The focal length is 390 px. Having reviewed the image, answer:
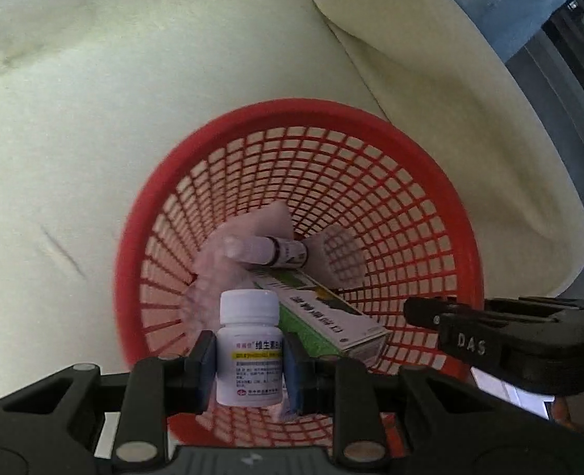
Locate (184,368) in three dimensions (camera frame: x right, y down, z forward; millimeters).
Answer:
(-31, 37, 105)

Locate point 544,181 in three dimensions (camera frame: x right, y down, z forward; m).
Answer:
(0.274, -0.064, 0.356)

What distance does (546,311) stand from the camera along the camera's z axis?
0.193 metres

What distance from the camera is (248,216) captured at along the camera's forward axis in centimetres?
32.1

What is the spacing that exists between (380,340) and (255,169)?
14.9 cm

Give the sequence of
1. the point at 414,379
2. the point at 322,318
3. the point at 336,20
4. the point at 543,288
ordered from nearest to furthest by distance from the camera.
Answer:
the point at 414,379, the point at 322,318, the point at 543,288, the point at 336,20

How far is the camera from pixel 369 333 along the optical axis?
265 mm

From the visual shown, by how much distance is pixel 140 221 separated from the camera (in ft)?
0.629

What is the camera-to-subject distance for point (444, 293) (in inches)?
9.53

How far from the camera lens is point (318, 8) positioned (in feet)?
1.618

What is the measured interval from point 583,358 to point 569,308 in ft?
0.263

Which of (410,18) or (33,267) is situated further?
(410,18)

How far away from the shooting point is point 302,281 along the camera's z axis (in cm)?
31.5

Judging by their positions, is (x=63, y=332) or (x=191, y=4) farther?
(x=191, y=4)

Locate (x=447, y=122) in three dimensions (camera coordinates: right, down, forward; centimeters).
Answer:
(18.3, -13.5, 41.8)

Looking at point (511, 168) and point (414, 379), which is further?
point (511, 168)

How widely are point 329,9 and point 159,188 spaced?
424mm

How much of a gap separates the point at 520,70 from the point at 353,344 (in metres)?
1.585

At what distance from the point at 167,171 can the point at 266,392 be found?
125 millimetres

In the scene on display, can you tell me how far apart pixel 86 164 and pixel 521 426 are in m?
0.384

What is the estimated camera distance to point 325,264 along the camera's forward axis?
1.097 ft

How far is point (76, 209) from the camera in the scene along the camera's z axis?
32.4 cm

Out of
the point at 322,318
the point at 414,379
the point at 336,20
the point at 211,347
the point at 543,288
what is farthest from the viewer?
the point at 336,20
